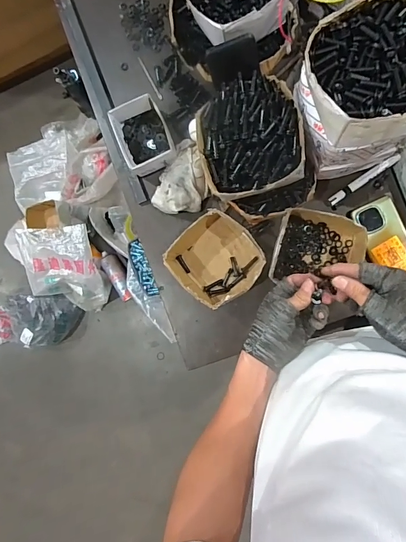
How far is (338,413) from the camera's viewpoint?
1.128ft

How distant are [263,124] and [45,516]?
5.649ft

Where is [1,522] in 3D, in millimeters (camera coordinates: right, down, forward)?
(-823, 1027, 1507)

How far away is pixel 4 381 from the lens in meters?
1.548

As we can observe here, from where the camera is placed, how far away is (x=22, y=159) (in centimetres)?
134.4

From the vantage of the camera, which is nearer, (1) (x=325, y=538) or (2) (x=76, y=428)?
(1) (x=325, y=538)

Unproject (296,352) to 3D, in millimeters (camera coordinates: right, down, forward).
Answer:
(127, 110, 479)

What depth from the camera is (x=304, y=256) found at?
0.648 metres

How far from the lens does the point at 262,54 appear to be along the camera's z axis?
61.7 centimetres

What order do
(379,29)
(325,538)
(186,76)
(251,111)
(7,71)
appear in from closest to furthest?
(325,538) → (379,29) → (251,111) → (186,76) → (7,71)

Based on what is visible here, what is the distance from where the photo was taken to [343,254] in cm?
63.8

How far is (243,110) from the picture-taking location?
1.643ft

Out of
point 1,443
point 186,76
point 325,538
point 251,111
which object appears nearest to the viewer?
point 325,538

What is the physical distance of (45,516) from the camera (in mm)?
1492

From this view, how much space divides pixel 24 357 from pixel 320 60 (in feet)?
4.996

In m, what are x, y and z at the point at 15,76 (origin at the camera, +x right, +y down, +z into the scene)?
(-0.766, -0.797, 1.450)

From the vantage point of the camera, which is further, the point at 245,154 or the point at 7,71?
the point at 7,71

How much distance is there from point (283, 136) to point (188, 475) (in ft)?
1.473

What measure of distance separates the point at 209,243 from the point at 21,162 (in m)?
1.027

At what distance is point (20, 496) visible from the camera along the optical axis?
1.533 m

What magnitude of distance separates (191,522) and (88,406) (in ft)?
4.248

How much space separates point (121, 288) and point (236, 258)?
75.9 cm

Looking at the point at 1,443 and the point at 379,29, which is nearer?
the point at 379,29
